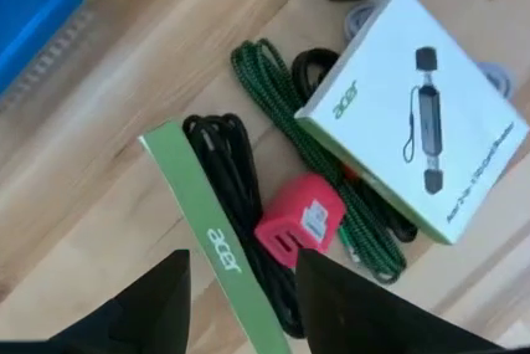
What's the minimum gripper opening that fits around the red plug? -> I'd say 4.9 cm.
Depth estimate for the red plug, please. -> 21.0 cm or so.
